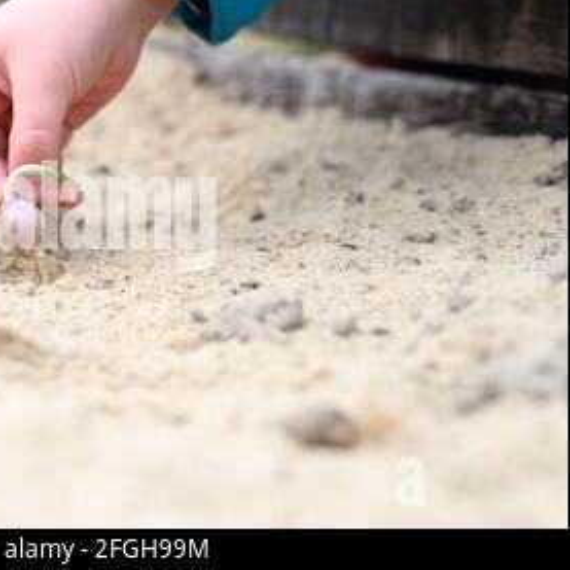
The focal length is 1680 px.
What's the biggest dimension of the gray stone at 324,429? Use cm. No need to be exact. 2 centimeters
